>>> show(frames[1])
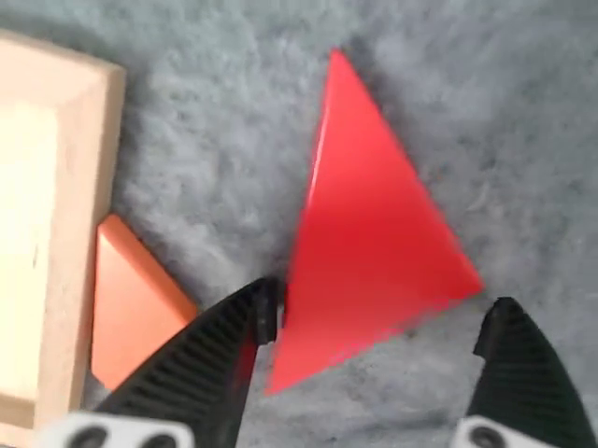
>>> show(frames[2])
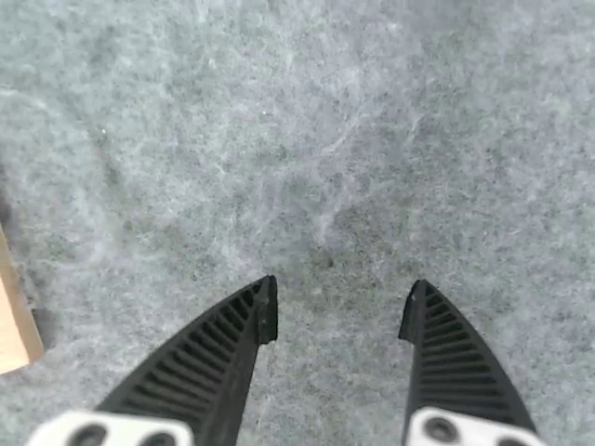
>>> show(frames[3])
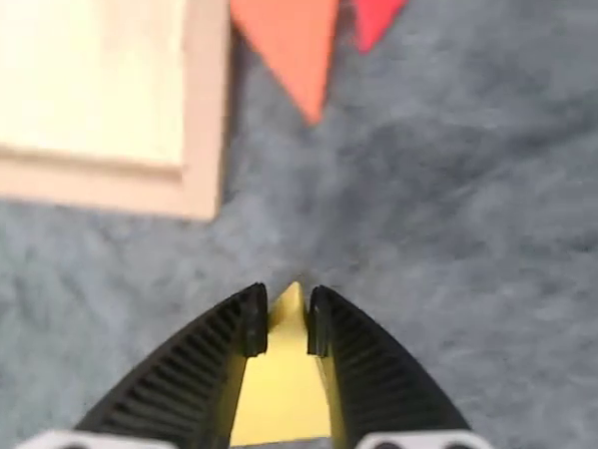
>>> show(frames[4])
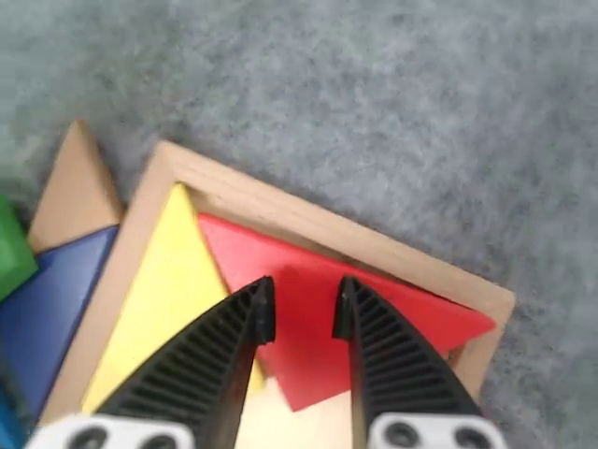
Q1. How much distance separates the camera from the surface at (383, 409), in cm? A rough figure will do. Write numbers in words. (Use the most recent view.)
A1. eight centimetres

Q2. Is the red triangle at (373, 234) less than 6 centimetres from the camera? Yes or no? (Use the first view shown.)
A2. no

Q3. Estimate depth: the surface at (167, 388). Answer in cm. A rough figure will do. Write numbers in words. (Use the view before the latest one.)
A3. nine centimetres

